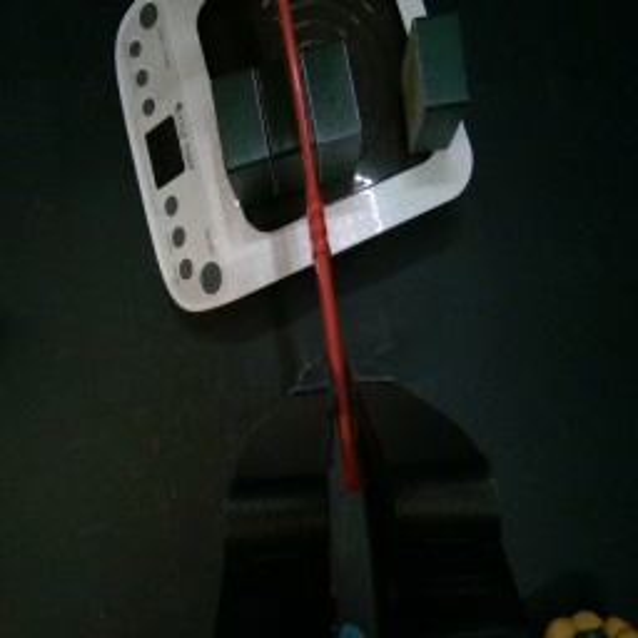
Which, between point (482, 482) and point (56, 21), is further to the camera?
point (56, 21)

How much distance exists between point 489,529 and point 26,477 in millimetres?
246

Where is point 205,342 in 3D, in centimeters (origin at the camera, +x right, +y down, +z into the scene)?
(-6.7, 1.1, 22.7)

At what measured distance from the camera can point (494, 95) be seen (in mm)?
250

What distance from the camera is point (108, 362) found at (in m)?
0.225

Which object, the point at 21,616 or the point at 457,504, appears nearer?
the point at 457,504

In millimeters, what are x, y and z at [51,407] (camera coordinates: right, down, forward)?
(-154, 39, 221)

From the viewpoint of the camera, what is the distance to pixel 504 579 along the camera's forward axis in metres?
0.068

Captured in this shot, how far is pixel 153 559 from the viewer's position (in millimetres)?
210

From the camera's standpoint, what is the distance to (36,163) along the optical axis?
0.799 feet

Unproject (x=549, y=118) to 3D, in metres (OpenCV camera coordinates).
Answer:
(0.146, -0.095, 0.248)

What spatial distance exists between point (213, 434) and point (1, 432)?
0.120 m

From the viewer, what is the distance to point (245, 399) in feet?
0.730

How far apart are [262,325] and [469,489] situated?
6.67 inches

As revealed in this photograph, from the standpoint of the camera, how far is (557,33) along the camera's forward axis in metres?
0.257

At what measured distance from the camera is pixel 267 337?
0.228 metres

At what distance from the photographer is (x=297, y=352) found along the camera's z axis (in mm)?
226

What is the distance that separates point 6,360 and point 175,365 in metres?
0.099

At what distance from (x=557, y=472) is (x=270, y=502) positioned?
207 millimetres

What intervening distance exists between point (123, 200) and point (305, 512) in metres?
0.222
